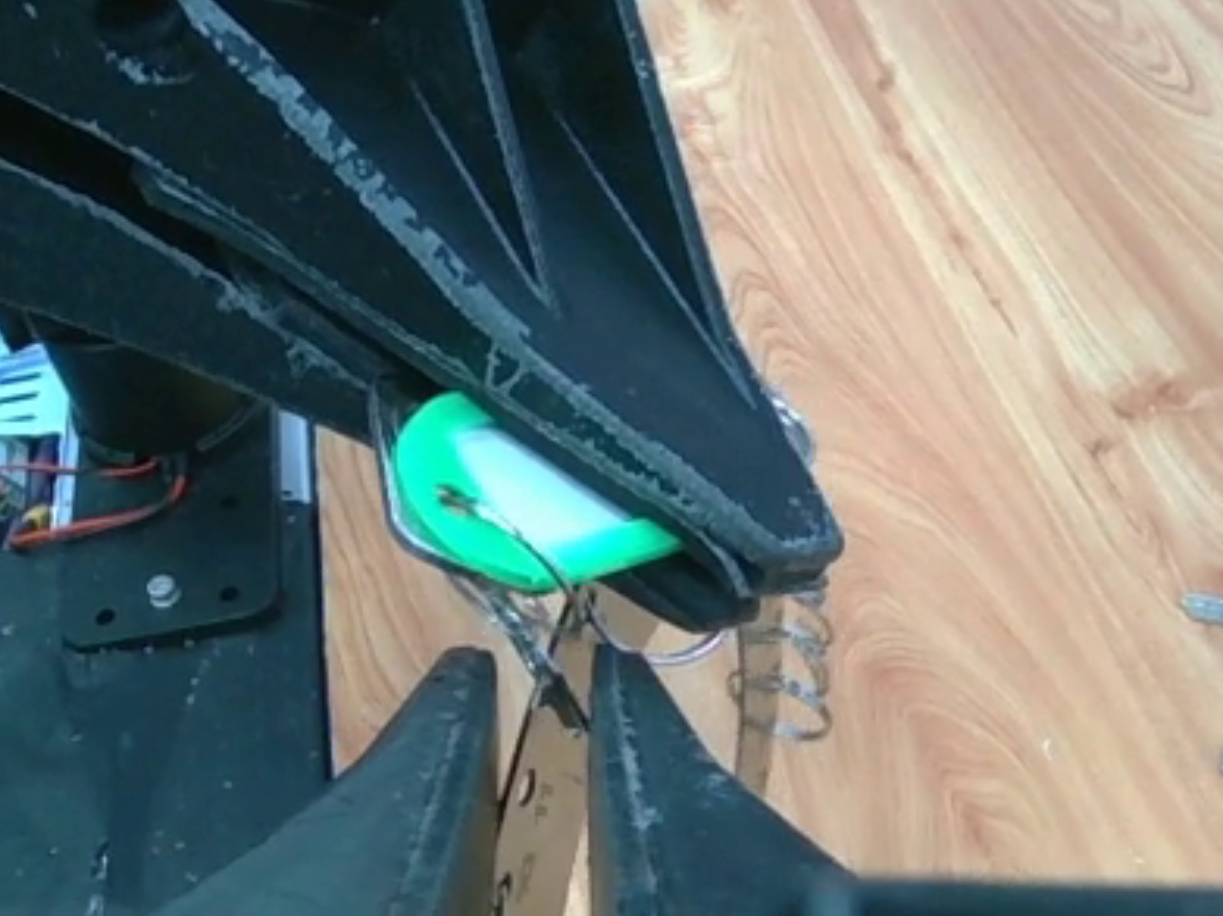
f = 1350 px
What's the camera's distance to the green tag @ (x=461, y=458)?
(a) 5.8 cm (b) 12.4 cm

b

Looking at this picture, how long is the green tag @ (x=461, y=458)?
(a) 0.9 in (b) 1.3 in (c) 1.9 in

a

